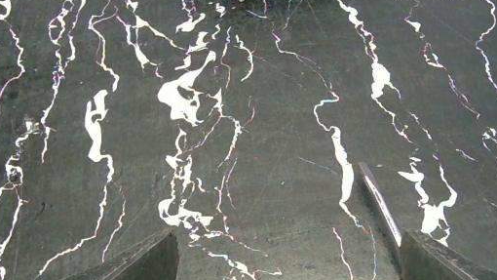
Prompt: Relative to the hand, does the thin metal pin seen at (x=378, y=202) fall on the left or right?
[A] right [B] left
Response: [A]

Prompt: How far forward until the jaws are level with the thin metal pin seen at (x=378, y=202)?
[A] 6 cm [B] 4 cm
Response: [A]

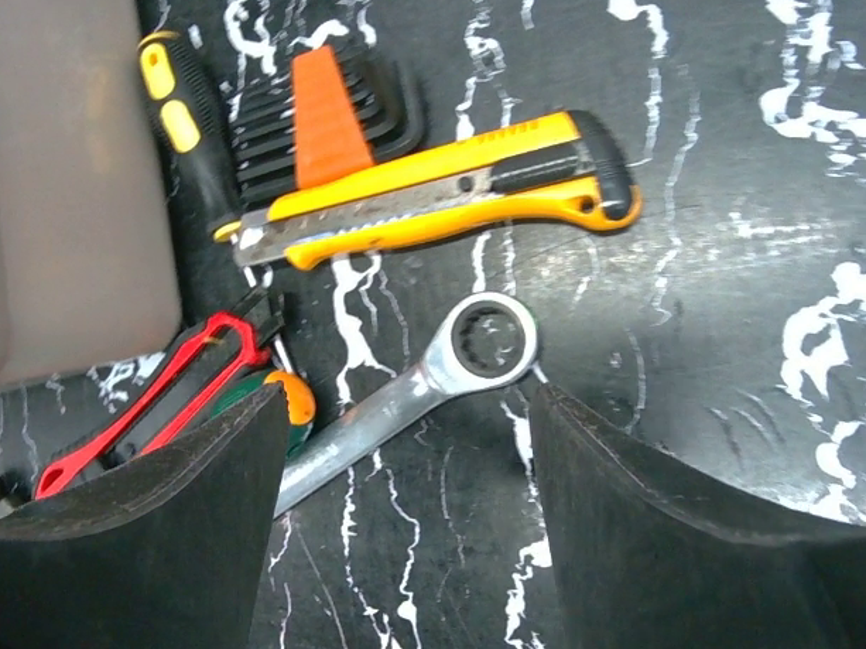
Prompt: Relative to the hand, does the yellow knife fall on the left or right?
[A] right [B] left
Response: [A]

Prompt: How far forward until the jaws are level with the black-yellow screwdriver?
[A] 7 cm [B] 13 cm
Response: [B]

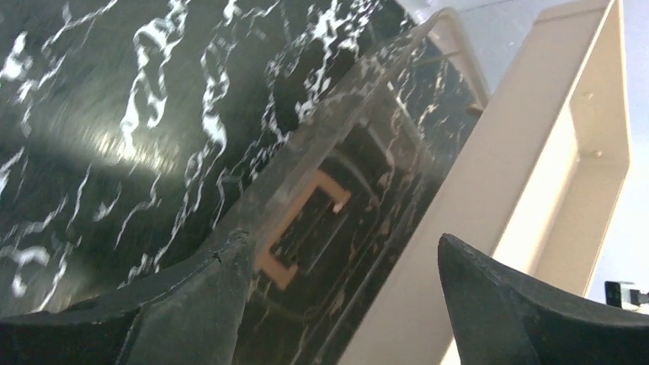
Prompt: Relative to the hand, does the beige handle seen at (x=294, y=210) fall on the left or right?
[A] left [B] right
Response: [A]

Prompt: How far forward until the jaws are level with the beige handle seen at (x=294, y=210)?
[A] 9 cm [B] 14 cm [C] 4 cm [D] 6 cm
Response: [B]

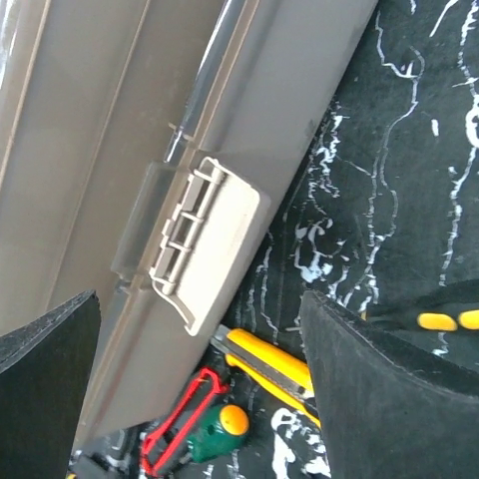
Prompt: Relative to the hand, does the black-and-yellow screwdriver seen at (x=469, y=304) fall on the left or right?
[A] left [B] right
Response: [B]

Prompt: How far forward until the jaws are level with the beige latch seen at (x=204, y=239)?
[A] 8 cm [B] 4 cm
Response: [A]

